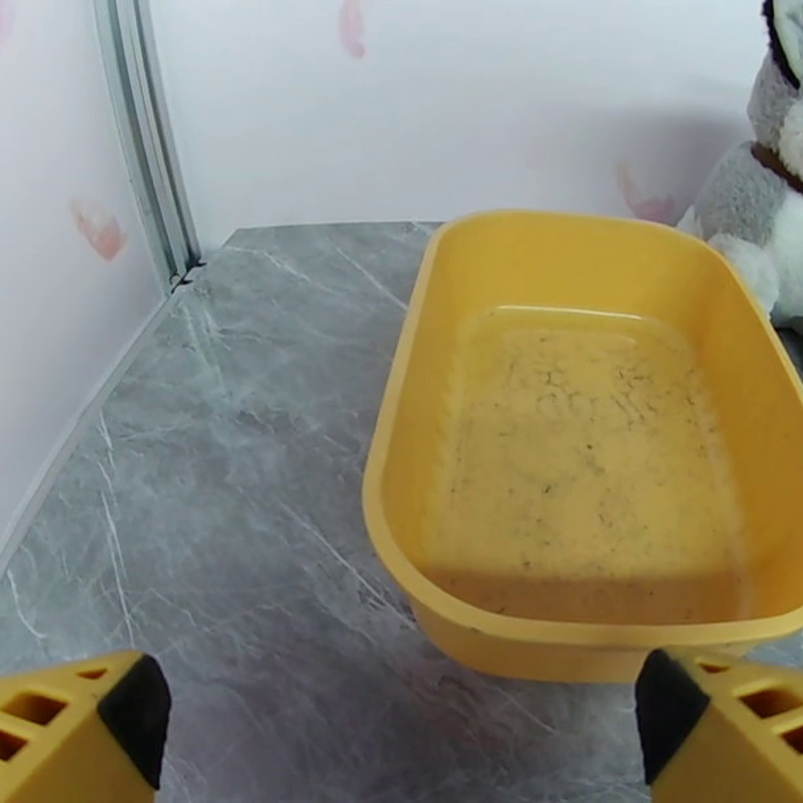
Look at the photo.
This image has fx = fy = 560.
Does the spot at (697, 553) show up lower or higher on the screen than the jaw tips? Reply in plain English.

The spot at (697, 553) is higher in the picture.

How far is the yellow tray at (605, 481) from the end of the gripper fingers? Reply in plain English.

6.5 inches away.

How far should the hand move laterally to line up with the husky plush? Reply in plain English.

About 7.7 inches right, I think.

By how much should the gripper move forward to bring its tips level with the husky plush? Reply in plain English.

Looks like 7.0 inches.

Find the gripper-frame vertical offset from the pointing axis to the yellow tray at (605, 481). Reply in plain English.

Go 1.9 inches down.

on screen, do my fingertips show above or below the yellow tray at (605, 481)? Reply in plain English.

The fingertips appear below the yellow tray at (605, 481) in the photo.

